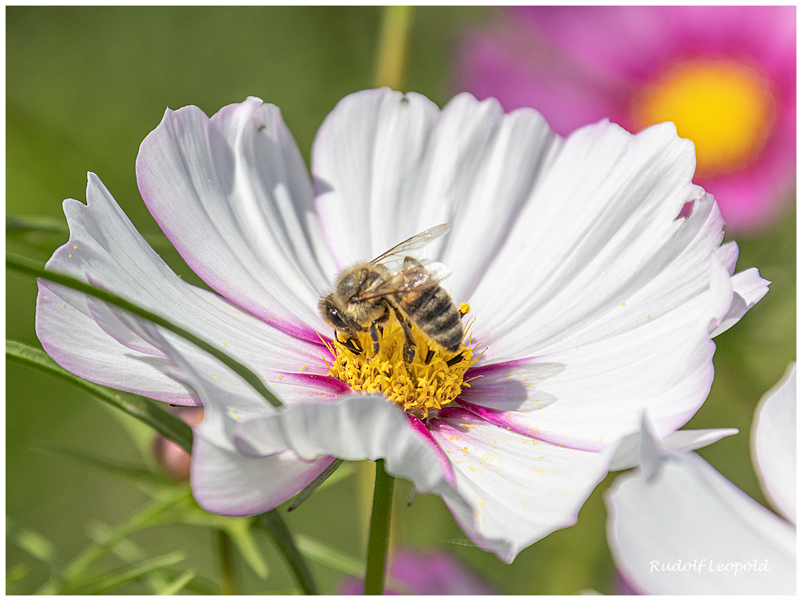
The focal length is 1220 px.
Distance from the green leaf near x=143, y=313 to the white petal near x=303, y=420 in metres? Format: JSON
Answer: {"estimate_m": 0.016}
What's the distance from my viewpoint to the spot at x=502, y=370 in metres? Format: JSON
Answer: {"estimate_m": 0.133}
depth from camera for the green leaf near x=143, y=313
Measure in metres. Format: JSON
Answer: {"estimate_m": 0.094}
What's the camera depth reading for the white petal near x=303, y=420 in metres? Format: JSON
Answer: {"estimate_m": 0.098}
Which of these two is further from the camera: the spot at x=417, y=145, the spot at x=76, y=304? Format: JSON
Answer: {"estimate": "spot at x=417, y=145"}
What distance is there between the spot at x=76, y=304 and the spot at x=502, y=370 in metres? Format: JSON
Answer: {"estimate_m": 0.047}
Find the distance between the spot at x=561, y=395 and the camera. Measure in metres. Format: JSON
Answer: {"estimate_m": 0.127}
